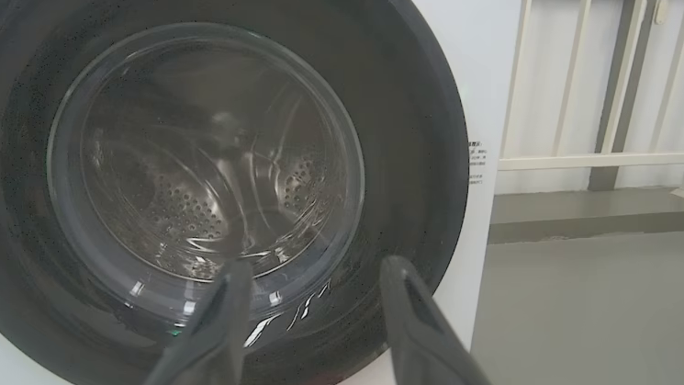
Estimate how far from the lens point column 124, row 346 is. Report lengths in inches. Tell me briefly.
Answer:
The camera is separated from point column 124, row 346 by 17.2 in.
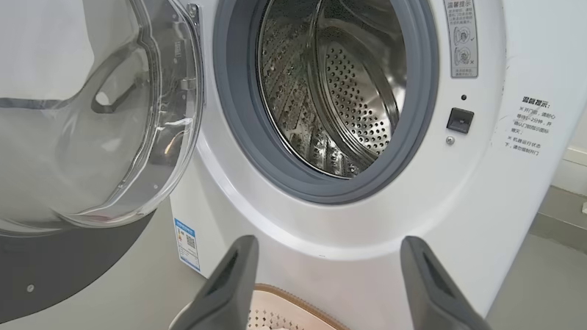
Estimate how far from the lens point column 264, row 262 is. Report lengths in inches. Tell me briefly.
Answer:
The camera is separated from point column 264, row 262 by 23.3 in.
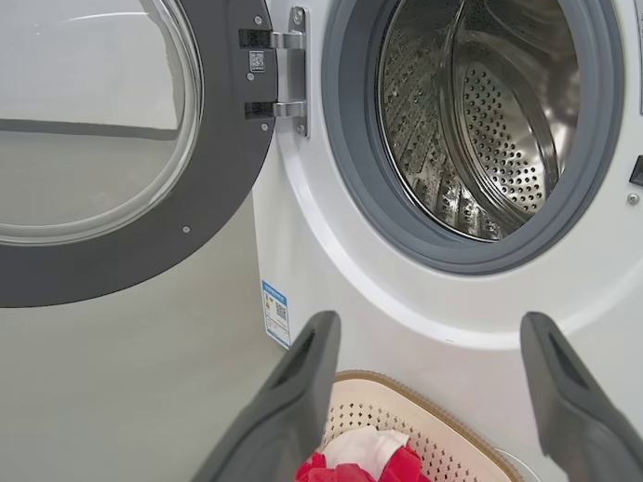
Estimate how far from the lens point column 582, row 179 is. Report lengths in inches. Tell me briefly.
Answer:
The camera is separated from point column 582, row 179 by 13.1 in.
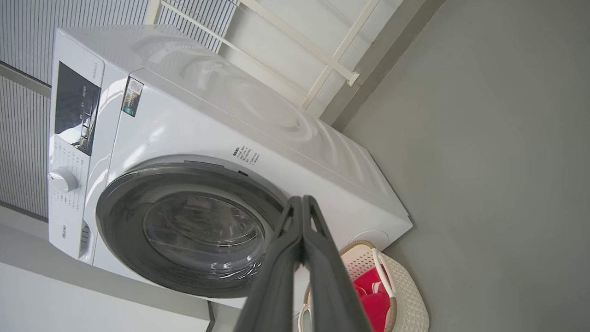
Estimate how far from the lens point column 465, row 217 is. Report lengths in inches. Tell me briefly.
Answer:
The camera is separated from point column 465, row 217 by 18.6 in.
